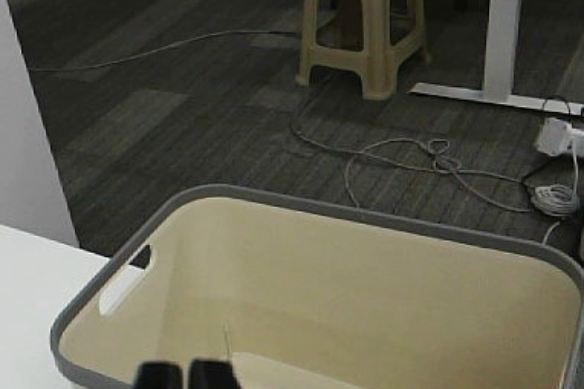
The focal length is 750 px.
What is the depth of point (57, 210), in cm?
166.5
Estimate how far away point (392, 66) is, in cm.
274.3
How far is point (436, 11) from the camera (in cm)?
327.5
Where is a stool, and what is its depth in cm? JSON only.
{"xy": [361, 8], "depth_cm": 277.2}
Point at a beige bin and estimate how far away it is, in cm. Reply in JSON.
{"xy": [382, 297], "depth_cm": 68.5}
